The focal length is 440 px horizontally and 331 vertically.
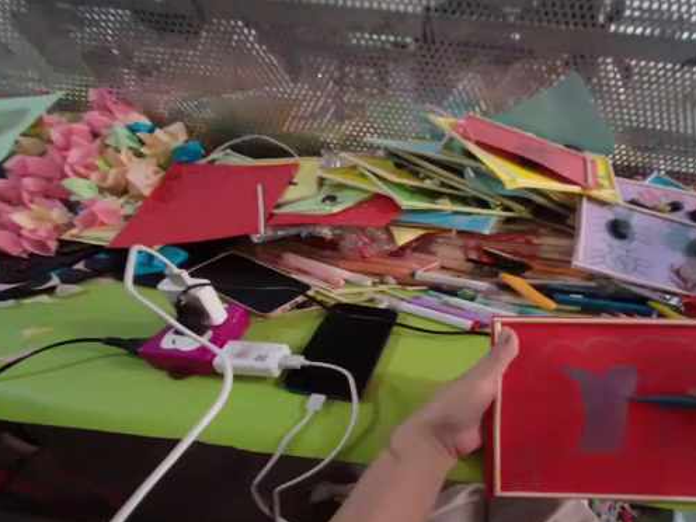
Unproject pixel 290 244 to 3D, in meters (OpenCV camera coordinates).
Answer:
(-0.070, -0.022, 0.610)

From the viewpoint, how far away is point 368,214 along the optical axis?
527 mm

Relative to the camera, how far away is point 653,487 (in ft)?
0.872

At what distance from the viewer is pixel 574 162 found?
57.9 cm

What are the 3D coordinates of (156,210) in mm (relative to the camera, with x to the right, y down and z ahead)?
(-238, -73, 653)

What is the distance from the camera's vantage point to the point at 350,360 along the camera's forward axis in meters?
0.404

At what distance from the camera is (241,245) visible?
2.001ft

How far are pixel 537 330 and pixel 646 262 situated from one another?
28.1 cm

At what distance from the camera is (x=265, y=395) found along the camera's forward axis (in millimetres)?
378

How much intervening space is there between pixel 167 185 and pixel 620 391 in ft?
2.185

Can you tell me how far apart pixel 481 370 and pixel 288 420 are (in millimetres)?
174

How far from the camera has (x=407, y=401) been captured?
0.364 meters

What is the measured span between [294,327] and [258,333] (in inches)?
1.40

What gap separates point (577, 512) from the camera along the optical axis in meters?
0.444

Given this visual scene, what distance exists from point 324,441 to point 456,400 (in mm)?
123

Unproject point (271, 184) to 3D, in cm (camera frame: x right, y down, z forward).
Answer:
(-9.7, -12.6, 68.2)

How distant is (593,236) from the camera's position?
503mm
